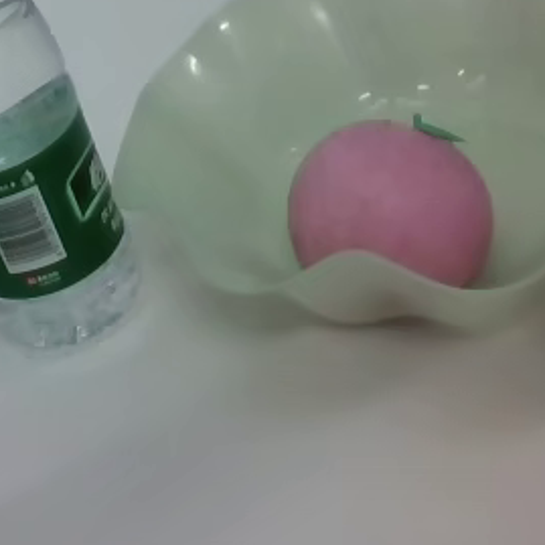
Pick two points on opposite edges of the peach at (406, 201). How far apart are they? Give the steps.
Physical span ≈ 6.2 cm
Endpoints: (290, 186), (493, 213)
Span in the image = √((493 - 290)² + (213 - 186)²) = 205 px
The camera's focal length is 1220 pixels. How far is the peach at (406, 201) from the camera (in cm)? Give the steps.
Distance = focal length × physical span / span in the image = 1220 × 6.2 / 205 = 36.9 cm
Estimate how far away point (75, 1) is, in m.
0.69
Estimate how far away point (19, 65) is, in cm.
39.0
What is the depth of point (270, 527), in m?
0.35
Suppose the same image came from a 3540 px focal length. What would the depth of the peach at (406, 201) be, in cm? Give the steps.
Distance = focal length × physical span / span in the image = 3540 × 6.2 / 205 = 107.1 cm
